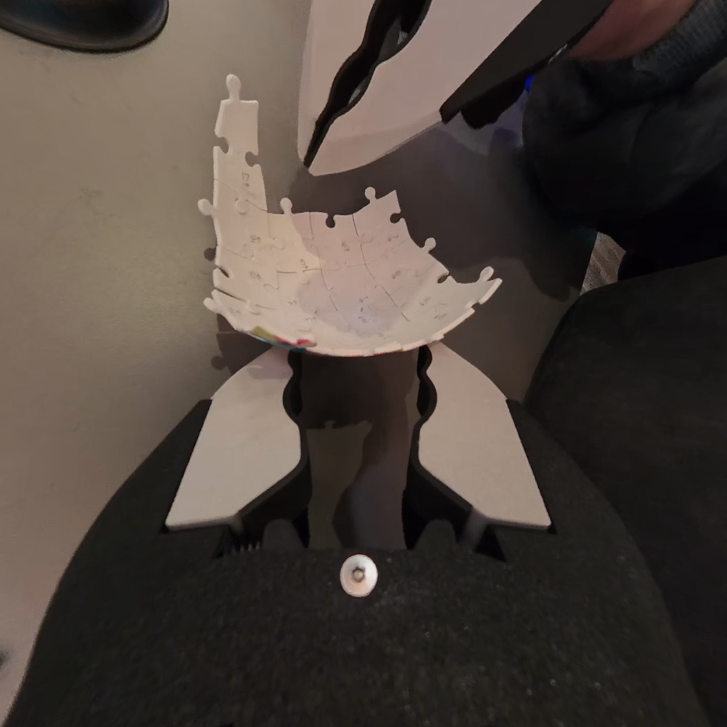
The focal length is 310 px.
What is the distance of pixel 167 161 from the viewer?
0.134 meters

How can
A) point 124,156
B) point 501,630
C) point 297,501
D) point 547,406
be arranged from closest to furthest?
point 501,630 < point 297,501 < point 124,156 < point 547,406

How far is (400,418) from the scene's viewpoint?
17.0 centimetres

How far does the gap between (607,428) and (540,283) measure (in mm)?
131

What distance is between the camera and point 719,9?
127 millimetres

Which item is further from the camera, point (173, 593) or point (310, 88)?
point (310, 88)

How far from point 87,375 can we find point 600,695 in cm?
15.2

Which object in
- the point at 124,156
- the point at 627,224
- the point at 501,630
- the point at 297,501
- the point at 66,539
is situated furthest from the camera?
the point at 627,224

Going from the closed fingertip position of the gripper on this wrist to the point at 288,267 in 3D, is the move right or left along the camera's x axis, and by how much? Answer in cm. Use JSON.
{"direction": "left", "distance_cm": 3.4}

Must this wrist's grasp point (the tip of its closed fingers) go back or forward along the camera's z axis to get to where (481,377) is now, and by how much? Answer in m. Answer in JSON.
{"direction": "back", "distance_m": 0.042}

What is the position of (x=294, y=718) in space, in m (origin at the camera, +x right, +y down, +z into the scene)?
(-0.008, 0.043, 0.036)

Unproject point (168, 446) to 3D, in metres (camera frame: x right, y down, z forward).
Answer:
(-0.048, 0.021, 0.076)

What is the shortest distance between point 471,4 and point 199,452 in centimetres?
15.0

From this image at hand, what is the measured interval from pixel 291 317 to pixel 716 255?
310 mm

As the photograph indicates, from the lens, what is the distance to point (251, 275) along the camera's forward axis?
0.128m

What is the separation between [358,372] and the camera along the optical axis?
0.162 m

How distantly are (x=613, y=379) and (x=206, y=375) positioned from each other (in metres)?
0.233

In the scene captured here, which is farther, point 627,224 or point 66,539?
point 627,224

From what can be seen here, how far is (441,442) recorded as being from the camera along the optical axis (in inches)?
3.05

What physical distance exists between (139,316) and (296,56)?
175 millimetres

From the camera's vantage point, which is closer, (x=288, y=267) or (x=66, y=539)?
(x=66, y=539)

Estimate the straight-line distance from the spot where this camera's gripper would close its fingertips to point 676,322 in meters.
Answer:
0.189

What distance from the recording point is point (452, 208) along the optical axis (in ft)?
0.719

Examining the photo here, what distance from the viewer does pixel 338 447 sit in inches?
5.90

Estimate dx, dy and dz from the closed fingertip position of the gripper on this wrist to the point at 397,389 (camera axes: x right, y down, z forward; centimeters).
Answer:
(2.1, 2.5, 2.9)

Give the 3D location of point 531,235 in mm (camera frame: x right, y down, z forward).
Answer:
(145, -110, 262)

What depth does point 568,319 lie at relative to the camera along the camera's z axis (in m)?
0.254
